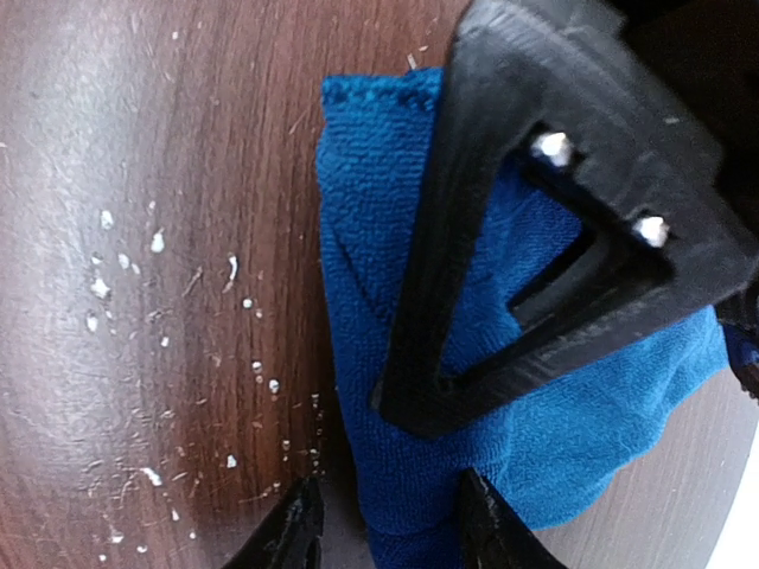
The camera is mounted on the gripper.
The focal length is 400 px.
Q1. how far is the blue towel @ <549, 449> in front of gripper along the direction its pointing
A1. 2.3 cm.

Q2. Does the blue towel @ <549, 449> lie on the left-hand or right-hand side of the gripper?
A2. Right.

